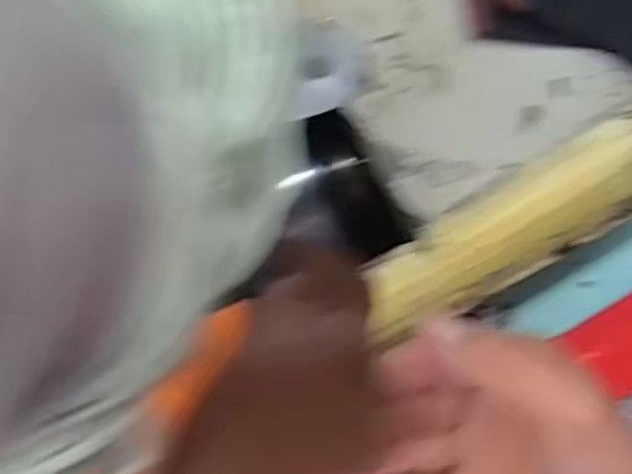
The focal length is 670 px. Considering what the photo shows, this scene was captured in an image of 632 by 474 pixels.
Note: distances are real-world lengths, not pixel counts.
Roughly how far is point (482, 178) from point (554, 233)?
0.136 feet

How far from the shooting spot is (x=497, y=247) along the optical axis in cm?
27.1

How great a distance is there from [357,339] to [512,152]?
0.10 meters

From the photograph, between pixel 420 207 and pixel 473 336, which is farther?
pixel 420 207

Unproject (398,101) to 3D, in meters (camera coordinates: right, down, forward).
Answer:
(0.033, -0.054, 0.261)

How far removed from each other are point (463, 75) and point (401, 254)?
0.08 metres

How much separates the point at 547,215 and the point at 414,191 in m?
0.06

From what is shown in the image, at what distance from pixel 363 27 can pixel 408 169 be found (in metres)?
0.06

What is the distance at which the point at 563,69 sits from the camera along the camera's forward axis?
0.26 meters

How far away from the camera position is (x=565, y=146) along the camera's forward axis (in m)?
0.26

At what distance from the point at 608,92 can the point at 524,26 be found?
4.4cm

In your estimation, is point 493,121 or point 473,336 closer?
point 473,336

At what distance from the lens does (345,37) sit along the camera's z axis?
260 mm

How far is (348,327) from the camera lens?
10.42 inches

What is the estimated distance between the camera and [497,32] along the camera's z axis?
0.25m

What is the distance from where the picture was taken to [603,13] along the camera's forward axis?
250mm

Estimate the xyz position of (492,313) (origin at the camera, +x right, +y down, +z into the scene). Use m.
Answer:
(0.099, 0.042, 0.371)

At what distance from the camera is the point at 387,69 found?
260mm

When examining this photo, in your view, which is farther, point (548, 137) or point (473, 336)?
point (548, 137)

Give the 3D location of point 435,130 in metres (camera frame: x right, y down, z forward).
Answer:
(0.048, -0.043, 0.263)

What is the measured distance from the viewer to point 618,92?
0.838 ft
